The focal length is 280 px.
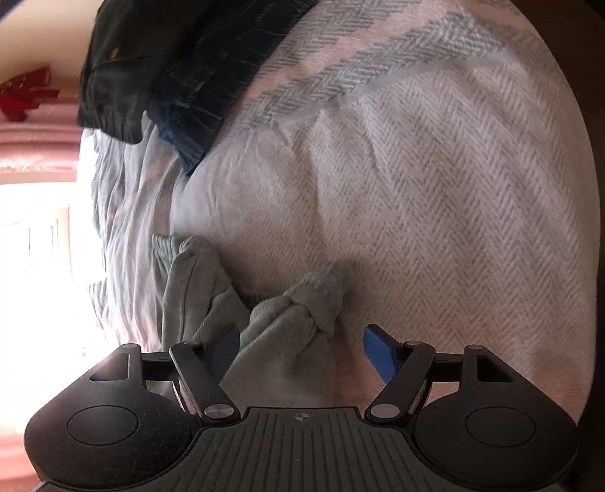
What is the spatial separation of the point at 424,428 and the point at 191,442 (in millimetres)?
49

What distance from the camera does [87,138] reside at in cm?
81.5

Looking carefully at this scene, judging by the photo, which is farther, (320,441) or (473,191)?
(473,191)

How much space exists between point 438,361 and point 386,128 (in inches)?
5.50

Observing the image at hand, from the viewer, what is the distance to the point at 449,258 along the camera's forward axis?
0.151m

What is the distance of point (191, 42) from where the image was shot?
22.9cm

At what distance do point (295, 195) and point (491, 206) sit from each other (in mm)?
137

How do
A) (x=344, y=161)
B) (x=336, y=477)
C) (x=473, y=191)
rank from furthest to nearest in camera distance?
(x=344, y=161), (x=473, y=191), (x=336, y=477)

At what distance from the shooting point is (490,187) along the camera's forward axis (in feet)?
0.426

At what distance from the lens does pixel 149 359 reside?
80 millimetres

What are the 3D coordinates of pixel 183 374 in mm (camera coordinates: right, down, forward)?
(-35, 33, 72)

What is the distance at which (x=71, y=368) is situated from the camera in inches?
45.82

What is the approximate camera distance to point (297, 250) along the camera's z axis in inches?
8.41

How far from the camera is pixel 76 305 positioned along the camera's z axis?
184.5cm

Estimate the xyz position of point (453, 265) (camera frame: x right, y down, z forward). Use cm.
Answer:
(8.9, 0.2, 14.9)

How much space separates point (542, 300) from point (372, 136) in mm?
147

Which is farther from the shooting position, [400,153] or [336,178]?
[336,178]
